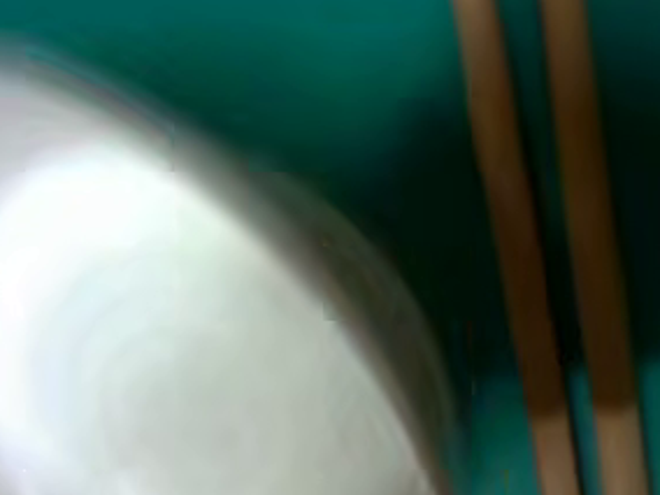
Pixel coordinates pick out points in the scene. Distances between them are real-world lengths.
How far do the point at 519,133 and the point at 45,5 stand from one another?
0.082 m

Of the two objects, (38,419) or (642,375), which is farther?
(38,419)

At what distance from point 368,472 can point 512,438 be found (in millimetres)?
24

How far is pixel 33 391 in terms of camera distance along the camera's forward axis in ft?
0.438

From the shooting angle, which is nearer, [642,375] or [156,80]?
[642,375]

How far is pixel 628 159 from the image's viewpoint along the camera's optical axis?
10.6 centimetres

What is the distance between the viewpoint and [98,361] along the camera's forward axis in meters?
0.130

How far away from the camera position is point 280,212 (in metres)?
0.121

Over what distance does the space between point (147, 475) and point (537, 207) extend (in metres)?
0.079

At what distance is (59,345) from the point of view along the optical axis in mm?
130

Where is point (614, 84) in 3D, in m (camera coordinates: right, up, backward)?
(0.041, 0.024, -0.104)

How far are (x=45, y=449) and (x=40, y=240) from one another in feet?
0.122

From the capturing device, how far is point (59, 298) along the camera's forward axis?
0.128 metres

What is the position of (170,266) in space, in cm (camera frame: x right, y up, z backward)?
(-2.4, -0.3, -12.3)

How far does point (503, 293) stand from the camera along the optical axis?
116 millimetres

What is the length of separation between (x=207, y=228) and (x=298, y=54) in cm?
3.1

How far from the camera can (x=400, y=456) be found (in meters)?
0.117

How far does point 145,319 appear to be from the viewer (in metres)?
0.127

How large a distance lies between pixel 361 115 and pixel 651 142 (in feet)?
0.147

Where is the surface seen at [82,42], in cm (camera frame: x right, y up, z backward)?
(-4.0, 3.4, -13.7)
